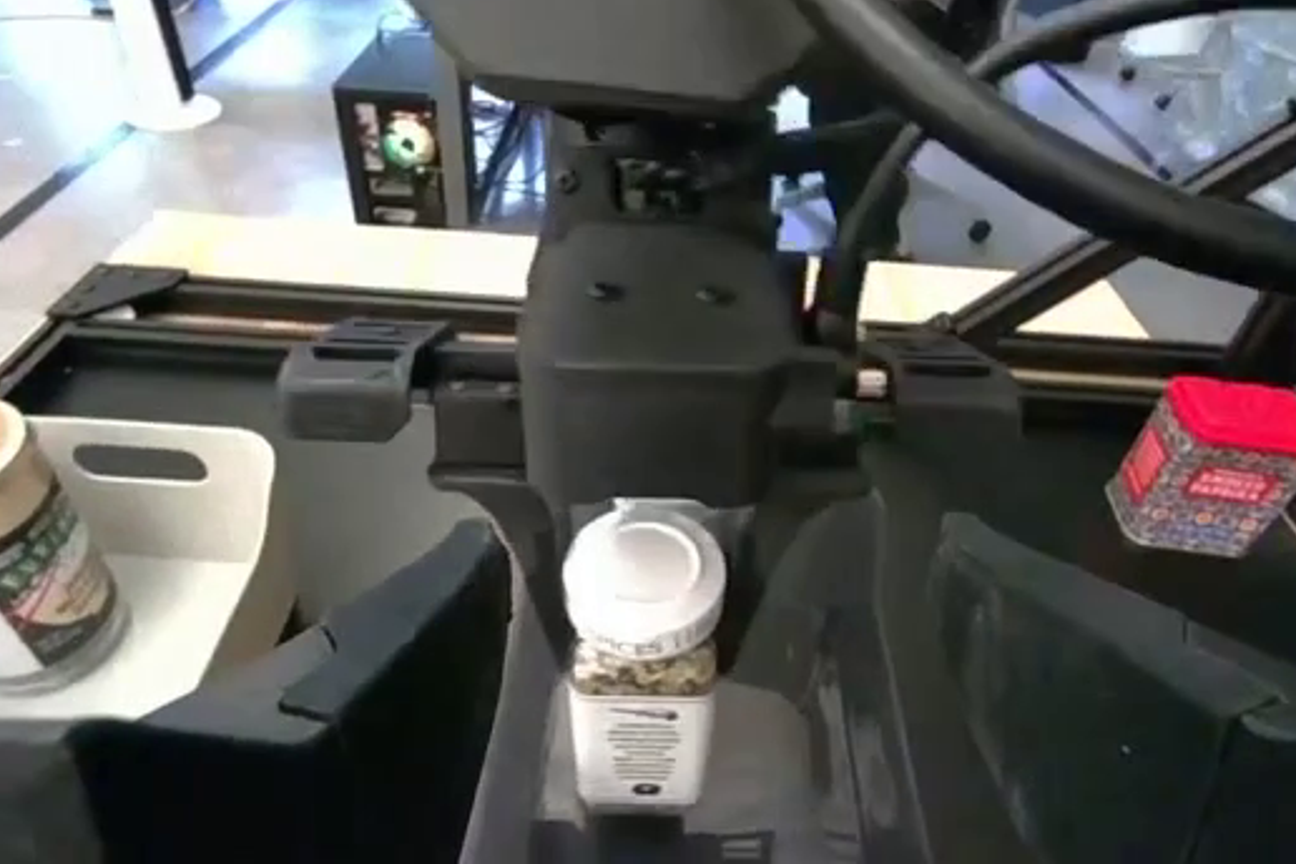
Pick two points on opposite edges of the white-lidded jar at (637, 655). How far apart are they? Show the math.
Physical size ≈ 4.1 cm
Edge pixels: (573, 655), (714, 655)
Size in pixels = 714 − 573 = 141 px
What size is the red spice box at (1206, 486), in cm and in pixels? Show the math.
Physical size ≈ 9.2 cm
Edge pixels: (1170, 548), (1267, 387)
Size in pixels = √((1267 − 1170)² + (548 − 387)²) = 188 px
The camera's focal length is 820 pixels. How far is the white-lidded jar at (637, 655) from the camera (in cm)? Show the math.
Distance = focal length × physical size / size in pixels = 820 × 4.1 / 141 = 23.8 cm
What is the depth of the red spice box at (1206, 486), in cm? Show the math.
Distance = focal length × physical size / size in pixels = 820 × 9.2 / 188 = 40.1 cm
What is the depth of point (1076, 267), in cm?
43.1
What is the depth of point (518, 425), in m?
0.211
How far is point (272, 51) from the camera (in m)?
3.578
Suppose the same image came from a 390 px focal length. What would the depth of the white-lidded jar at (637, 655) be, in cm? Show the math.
Distance = focal length × physical size / size in pixels = 390 × 4.1 / 141 = 11.3 cm
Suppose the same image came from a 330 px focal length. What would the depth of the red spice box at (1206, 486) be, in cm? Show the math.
Distance = focal length × physical size / size in pixels = 330 × 9.2 / 188 = 16.1 cm
